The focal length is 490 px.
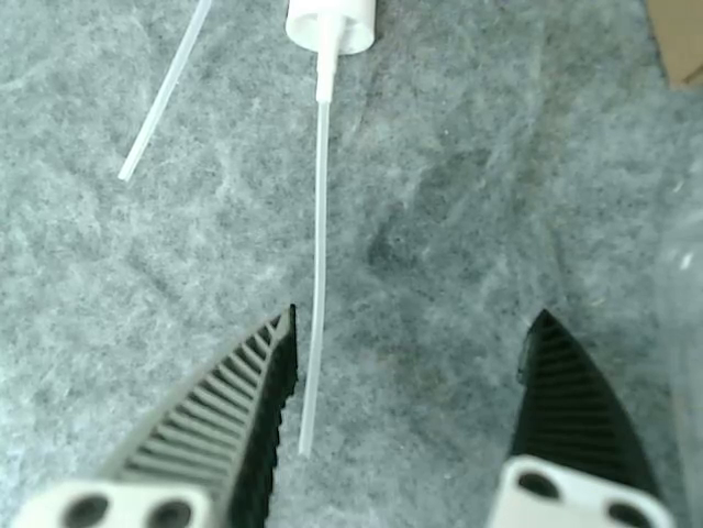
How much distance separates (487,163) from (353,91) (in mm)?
40

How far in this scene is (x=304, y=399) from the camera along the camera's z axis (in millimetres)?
133

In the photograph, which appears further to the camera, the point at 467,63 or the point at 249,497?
the point at 467,63

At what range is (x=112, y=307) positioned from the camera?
142 millimetres

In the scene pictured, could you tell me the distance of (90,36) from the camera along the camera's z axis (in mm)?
144

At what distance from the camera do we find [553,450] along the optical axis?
8.0cm

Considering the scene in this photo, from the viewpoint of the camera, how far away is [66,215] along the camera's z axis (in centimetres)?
14.4

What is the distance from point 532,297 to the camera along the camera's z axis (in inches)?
4.89

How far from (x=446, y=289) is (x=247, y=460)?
67 mm

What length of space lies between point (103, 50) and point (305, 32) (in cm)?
6.3

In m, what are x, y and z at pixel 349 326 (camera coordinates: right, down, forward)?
(0.000, 0.015, 0.131)

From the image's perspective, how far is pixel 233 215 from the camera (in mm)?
136

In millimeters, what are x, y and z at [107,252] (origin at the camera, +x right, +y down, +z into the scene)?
(-70, -5, 142)

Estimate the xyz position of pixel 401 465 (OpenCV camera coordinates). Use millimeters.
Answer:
(13, 51, 129)

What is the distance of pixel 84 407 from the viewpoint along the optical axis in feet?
0.47

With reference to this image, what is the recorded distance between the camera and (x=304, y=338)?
0.435 ft

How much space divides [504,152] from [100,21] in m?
0.12

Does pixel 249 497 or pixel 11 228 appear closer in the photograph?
pixel 249 497

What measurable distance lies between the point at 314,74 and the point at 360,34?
0.056 feet
